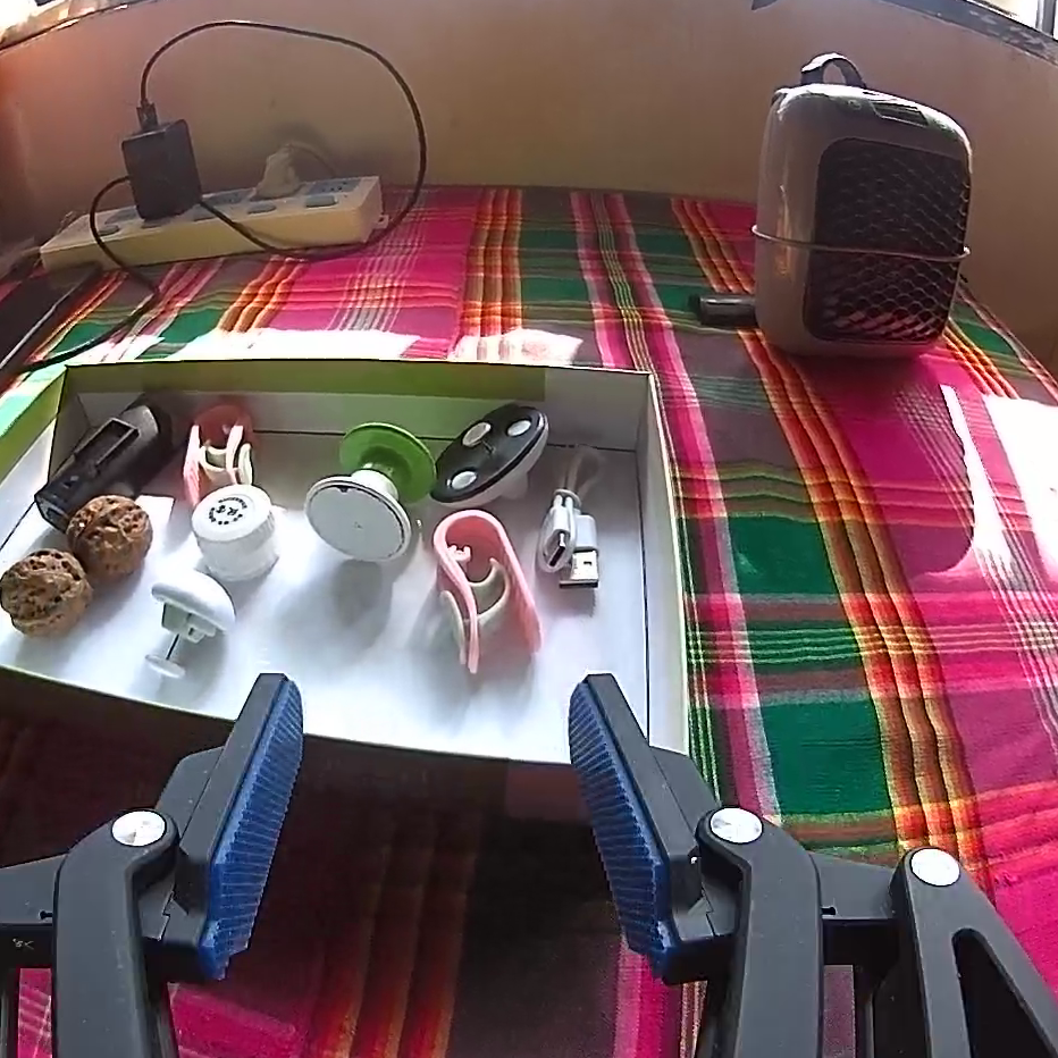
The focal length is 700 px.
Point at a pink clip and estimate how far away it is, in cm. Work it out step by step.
Position in the image: (468, 542)
Opposite edges: (442, 601), (522, 572)
Size in the image = √((522 − 442)² + (601 − 572)²) = 85 px
Physical size ≈ 2.4 cm
Distance from the camera = focal length × physical size / size in the image = 700 × 2.4 / 85 = 19.8 cm
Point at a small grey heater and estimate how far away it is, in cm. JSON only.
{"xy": [865, 178], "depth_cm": 23.3}
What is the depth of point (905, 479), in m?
0.24
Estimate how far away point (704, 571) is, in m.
0.21
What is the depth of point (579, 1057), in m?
0.12
